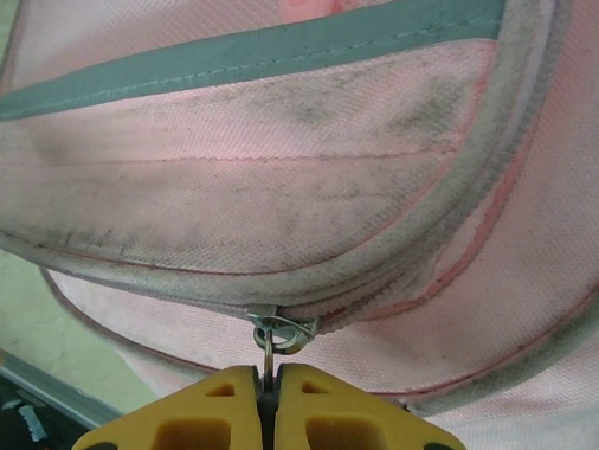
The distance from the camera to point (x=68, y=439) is 410 millimetres.
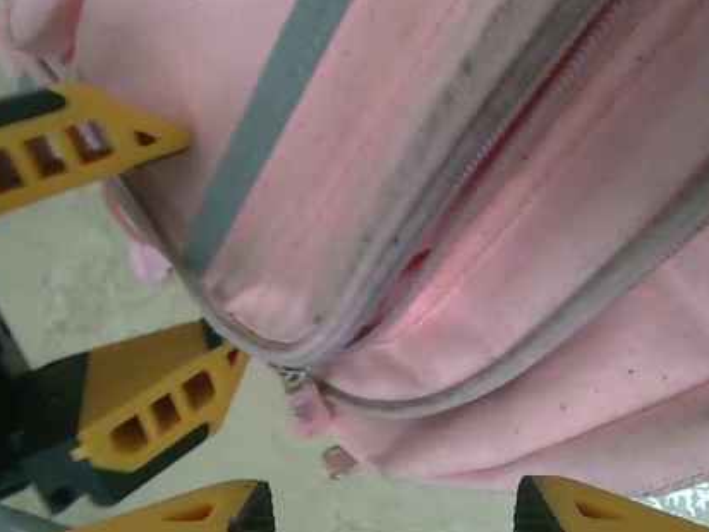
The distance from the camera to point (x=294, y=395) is 198 millimetres.
